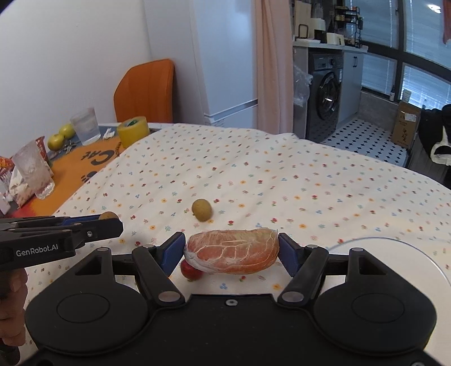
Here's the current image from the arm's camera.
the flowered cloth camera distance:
28.0 centimetres
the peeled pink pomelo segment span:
5.7 centimetres
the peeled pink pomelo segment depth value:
11.7 centimetres
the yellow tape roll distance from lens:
43.7 centimetres
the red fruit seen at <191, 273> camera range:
19.8 centimetres
